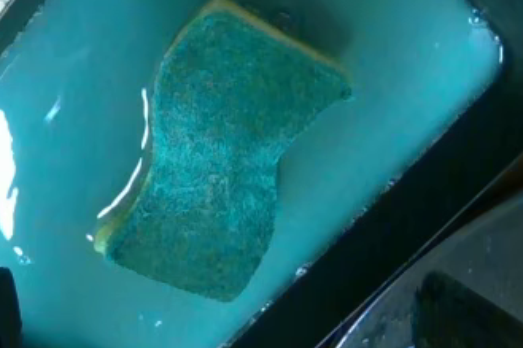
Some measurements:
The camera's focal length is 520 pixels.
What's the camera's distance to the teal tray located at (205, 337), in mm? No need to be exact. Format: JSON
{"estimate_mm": 266}

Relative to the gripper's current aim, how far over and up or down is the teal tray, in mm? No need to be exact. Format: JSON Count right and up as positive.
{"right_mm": -5, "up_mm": -147}

